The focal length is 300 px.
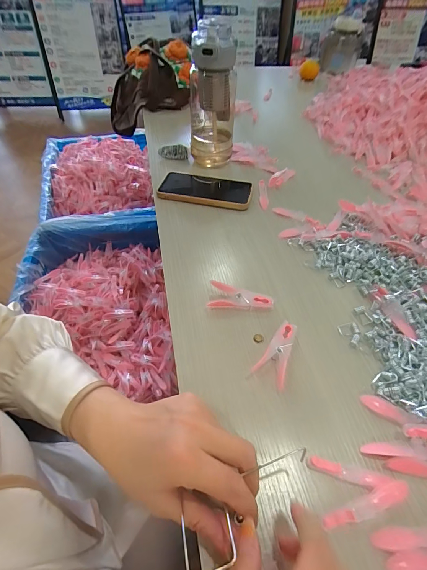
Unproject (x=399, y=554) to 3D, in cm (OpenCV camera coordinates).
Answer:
(13.4, 19.5, 21.7)

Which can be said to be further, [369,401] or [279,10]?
[279,10]

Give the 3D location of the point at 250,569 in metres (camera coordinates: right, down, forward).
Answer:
(0.022, 0.170, 0.179)

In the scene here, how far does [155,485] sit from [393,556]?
18.0 cm

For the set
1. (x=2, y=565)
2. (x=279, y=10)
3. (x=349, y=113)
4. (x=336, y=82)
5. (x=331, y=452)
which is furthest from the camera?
(x=279, y=10)

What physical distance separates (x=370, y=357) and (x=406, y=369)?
0.108 ft

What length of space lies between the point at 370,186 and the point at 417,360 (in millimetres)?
369

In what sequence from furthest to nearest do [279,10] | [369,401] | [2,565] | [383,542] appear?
[279,10], [369,401], [383,542], [2,565]

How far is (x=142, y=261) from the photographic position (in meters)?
0.924

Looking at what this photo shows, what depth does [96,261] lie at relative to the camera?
3.038ft

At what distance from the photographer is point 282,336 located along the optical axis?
0.326 meters

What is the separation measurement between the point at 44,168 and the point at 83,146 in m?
0.220

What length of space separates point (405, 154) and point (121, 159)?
3.310ft

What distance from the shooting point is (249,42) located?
2058 millimetres

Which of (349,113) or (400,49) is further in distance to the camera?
(400,49)

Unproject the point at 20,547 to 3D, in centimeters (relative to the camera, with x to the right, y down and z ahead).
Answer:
(-11.5, 15.7, 17.9)

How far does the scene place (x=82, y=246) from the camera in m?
1.025

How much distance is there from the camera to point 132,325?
32.23 inches

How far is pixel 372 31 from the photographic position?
1.961 meters

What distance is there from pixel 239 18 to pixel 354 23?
4.751 ft

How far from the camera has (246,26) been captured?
6.509ft

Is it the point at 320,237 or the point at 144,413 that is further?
the point at 320,237

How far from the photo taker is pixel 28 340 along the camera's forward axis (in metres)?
0.300
